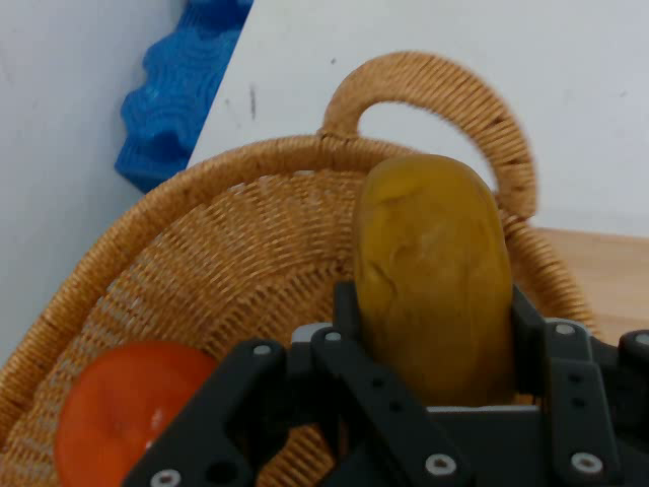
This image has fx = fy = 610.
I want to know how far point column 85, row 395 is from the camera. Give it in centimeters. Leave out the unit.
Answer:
29.1
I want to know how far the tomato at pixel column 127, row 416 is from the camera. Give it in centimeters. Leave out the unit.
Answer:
28.0
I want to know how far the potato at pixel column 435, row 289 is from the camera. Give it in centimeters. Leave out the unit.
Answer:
15.9
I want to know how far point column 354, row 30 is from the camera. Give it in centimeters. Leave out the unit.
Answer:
42.9
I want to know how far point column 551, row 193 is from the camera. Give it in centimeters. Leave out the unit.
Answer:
35.2
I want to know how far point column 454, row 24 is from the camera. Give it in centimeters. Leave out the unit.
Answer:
40.9
